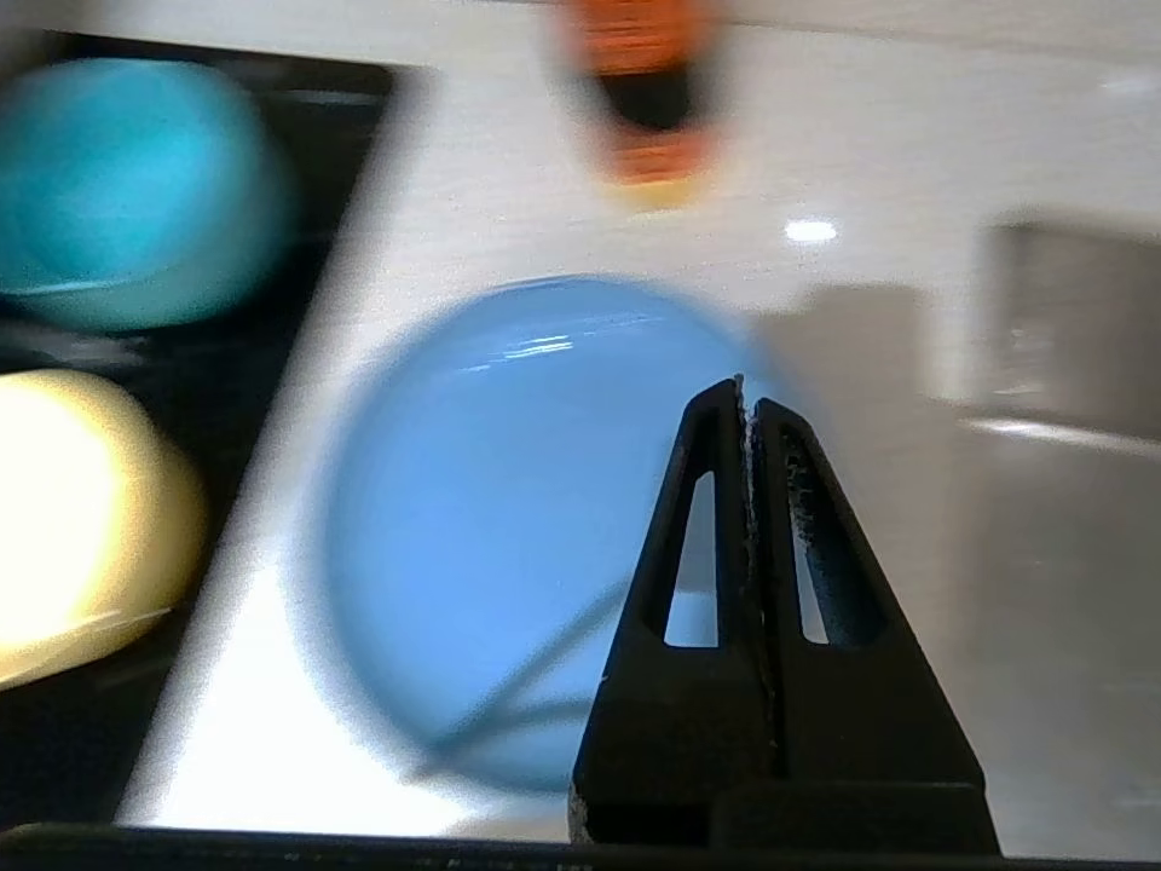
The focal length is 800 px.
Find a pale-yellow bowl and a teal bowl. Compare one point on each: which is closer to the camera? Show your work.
Pale-yellow bowl: at (9, 534), depth ≈ 31.9 cm
Teal bowl: at (104, 188), depth ≈ 37.1 cm
Compare the depths: 31.9 < 37.1
Closer: pale-yellow bowl
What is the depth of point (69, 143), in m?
0.367
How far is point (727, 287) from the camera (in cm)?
35.3
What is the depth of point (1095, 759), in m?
0.280
